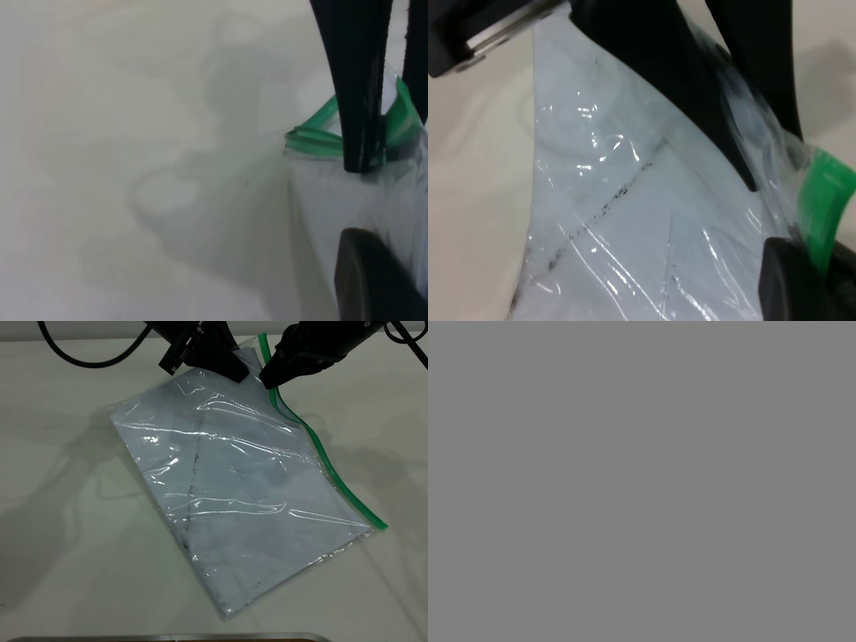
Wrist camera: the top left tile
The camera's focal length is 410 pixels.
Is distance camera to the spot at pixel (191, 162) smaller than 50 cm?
Yes.
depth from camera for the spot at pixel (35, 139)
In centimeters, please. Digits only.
34.5
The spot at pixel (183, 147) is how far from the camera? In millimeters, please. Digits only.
336
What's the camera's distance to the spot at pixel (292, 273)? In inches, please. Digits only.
10.9
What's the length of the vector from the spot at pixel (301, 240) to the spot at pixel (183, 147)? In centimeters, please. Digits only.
12.0
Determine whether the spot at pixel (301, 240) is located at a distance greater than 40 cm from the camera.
No.
